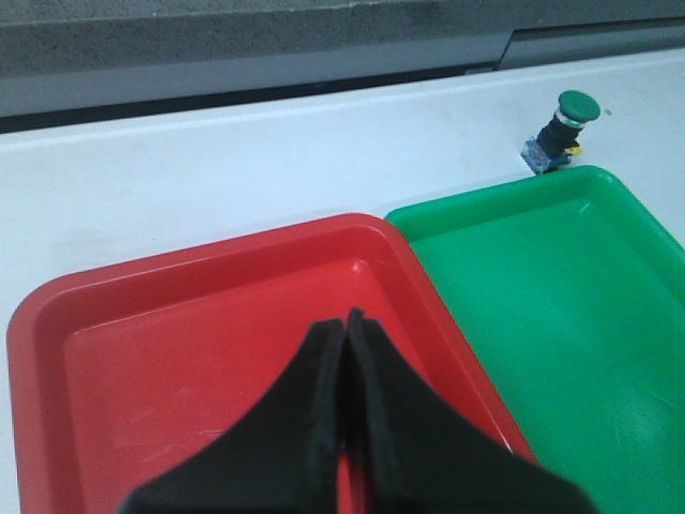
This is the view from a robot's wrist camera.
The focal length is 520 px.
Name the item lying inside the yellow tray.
There's no yellow tray; the trays are red and green.

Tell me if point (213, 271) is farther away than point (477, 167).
no

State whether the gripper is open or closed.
The gripper looks closed, with its dark fingers together.

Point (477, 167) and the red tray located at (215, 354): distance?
30.2cm

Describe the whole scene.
Two shallow trays, one red and one green, sit side by side on a white surface. A push button with a green top stands near the far edge of the green one, and dark gripper fingers reach in from the bottom of the view.

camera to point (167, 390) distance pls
32.9cm

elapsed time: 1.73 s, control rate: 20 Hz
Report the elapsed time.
1.73 s

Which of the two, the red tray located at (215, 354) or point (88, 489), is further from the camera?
the red tray located at (215, 354)

